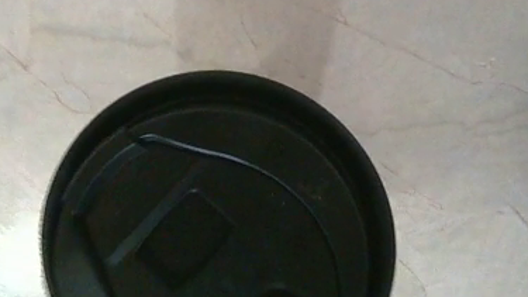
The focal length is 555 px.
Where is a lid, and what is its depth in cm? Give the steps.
Position in the image: (220, 241)
Endpoints: (42, 245), (391, 245)
Size in the image = 391 - 42 = 349 px
Physical size ~ 8.1 cm
Depth = focal length * physical size / size in the image = 555 * 8.1 / 349 = 12.9 cm
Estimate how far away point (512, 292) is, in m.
0.24
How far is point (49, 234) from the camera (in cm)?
13.0
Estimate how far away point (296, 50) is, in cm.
24.3
